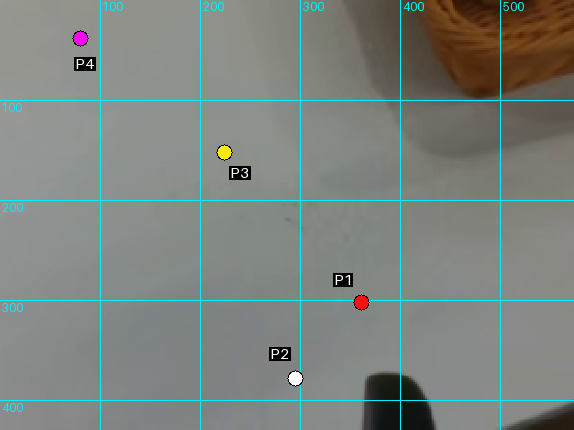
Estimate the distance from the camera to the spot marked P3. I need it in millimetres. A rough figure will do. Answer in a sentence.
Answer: That's 454 millimeters.
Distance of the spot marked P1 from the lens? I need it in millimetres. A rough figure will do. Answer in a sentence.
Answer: Its depth is about 405 millimeters.
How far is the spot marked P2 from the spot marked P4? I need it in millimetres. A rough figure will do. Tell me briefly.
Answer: Just about 240 millimeters.
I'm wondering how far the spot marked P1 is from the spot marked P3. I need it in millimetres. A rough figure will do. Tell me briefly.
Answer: Around 113 millimeters.
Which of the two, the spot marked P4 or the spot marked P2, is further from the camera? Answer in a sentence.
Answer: It's the spot marked P4.
